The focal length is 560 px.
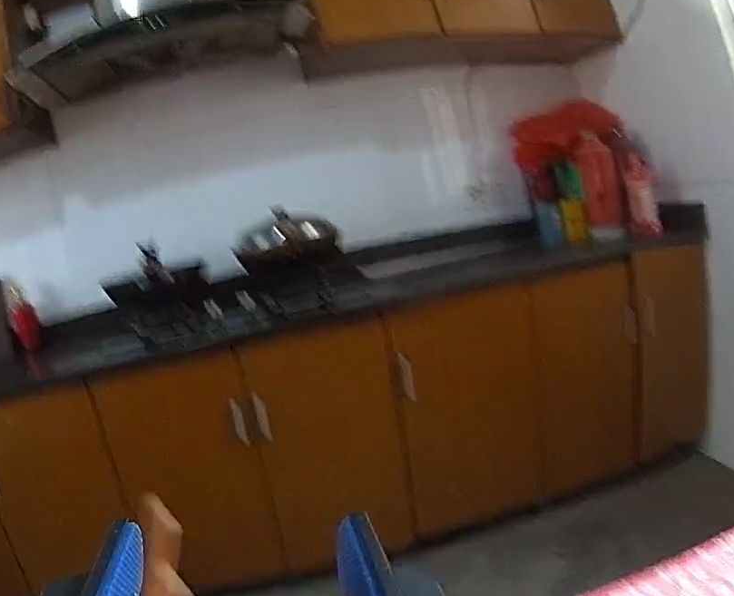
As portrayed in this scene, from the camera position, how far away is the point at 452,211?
6.689ft

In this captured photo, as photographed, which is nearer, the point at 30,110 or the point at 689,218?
the point at 30,110

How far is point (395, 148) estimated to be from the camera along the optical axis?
197.7cm

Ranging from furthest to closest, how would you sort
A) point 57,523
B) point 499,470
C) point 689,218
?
point 689,218 > point 499,470 > point 57,523

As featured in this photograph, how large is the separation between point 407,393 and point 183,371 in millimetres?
576

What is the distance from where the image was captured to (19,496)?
121.6 cm

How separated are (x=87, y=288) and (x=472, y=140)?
1492mm

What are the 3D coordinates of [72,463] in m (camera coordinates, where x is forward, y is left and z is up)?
(1.249, 0.752, -0.416)

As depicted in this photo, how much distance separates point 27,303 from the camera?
5.485 feet

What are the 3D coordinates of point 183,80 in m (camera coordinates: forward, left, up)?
(1.790, 0.596, 0.784)

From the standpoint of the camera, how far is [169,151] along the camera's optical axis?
1.795 metres

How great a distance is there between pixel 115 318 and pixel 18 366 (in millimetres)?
392

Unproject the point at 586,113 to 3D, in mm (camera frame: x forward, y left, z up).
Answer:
(1938, -853, 709)

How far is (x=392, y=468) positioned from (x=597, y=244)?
94.4 cm

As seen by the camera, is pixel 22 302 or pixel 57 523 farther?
pixel 22 302

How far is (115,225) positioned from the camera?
176.7cm

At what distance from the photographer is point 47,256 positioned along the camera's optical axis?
5.622ft

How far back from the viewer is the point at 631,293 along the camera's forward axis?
5.205 feet

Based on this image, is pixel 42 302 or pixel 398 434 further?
pixel 42 302

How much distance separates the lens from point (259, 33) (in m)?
1.618

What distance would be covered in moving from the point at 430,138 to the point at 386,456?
1.160 metres

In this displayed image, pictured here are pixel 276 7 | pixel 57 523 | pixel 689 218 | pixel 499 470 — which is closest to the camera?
pixel 57 523

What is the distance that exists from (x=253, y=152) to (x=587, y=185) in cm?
114.1
